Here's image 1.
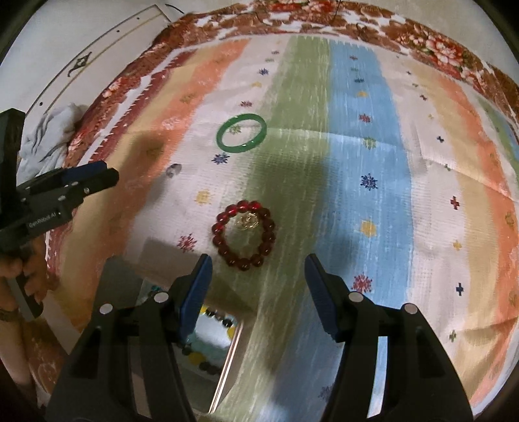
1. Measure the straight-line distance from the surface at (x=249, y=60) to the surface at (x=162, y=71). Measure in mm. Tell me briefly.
288 mm
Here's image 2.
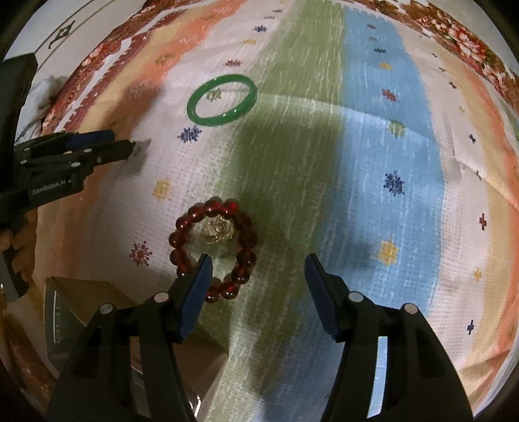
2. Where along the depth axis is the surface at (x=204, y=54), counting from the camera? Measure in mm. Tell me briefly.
210 mm or so.
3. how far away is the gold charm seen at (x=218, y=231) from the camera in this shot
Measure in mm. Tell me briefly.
146 mm, roughly.
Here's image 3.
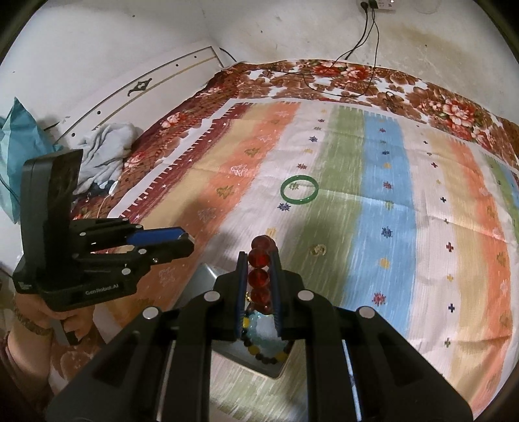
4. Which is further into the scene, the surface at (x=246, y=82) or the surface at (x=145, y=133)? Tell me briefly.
The surface at (x=246, y=82) is the more distant one.
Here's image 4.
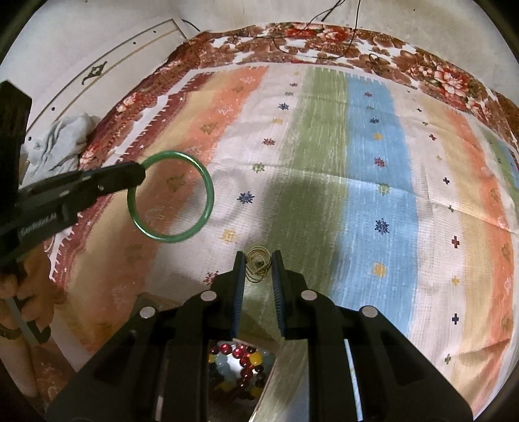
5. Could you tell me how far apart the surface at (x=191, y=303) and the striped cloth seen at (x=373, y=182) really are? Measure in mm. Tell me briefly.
It comes to 282 mm.
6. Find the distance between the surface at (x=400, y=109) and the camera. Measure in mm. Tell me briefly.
Somewhere near 337 mm.
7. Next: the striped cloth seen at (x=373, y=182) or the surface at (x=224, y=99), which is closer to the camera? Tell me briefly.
the striped cloth seen at (x=373, y=182)
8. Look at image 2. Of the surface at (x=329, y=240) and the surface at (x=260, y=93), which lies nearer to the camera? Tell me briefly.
the surface at (x=329, y=240)
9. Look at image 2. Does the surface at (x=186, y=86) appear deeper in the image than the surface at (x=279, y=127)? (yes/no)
yes
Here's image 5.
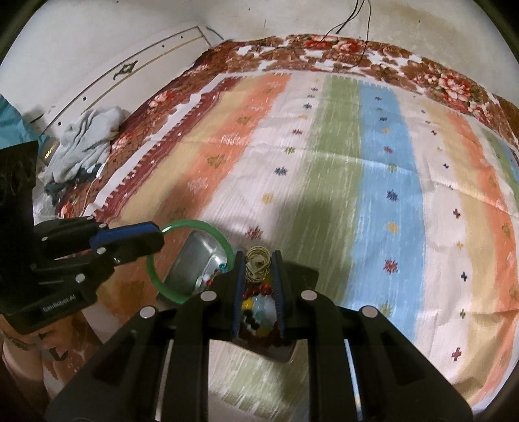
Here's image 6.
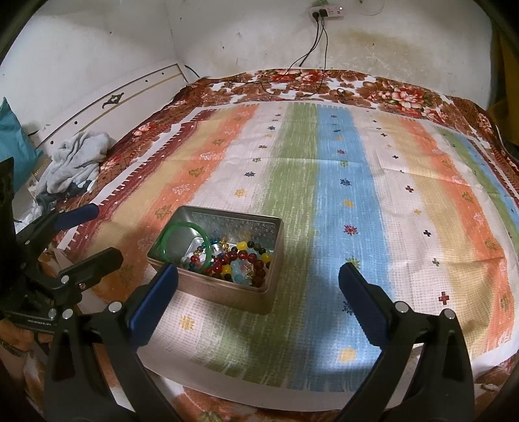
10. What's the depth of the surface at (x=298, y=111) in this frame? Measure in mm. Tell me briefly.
Looks like 626 mm.
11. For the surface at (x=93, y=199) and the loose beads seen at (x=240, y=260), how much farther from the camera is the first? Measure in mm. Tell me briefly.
I'd say 136 mm.
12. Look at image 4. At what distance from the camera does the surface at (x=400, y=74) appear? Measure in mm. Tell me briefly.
Roughly 427 mm from the viewpoint.
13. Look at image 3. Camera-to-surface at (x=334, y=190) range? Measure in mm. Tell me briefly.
Close to 363 mm.
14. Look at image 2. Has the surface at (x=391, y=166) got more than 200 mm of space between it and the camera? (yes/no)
no
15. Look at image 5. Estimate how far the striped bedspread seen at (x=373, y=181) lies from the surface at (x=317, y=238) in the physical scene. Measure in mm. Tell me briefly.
Somewhere around 141 mm.
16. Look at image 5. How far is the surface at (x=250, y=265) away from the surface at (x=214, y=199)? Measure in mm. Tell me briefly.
roughly 212 mm
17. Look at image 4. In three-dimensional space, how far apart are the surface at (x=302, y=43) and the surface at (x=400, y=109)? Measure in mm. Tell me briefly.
Roughly 478 mm.
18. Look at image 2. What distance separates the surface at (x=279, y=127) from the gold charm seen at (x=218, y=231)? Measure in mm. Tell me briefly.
About 101 mm apart.
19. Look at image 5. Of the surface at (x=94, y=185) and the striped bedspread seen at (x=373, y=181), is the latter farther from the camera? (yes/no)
no
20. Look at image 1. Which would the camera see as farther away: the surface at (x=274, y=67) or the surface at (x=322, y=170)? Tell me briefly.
That's the surface at (x=274, y=67).
